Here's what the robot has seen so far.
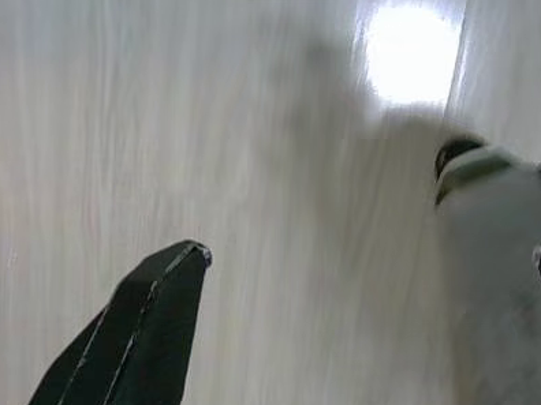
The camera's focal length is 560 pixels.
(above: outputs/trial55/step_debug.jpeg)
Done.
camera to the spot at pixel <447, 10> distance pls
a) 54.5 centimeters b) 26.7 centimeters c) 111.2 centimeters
a) 54.5 centimeters
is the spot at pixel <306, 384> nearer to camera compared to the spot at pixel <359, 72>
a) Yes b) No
b) No
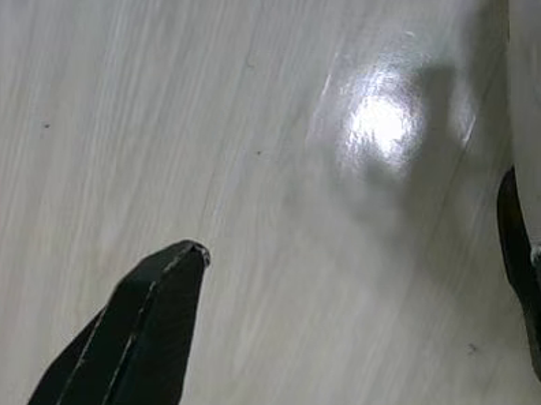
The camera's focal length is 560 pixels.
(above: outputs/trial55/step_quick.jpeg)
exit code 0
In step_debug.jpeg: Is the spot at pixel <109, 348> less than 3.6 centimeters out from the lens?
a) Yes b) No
b) No
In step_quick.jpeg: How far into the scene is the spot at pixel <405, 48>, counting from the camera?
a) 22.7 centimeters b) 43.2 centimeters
b) 43.2 centimeters
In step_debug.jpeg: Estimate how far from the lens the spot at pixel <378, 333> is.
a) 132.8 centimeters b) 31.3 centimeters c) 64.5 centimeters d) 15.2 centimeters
c) 64.5 centimeters
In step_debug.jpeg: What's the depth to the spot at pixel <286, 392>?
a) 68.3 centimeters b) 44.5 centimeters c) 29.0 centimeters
a) 68.3 centimeters
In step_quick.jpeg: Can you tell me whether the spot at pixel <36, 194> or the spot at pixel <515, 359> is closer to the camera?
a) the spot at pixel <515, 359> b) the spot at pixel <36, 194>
a) the spot at pixel <515, 359>
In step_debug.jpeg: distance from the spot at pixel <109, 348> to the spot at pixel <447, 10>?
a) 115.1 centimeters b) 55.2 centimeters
b) 55.2 centimeters
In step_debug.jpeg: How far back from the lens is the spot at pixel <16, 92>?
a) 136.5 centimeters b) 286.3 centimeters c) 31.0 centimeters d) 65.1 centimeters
d) 65.1 centimeters
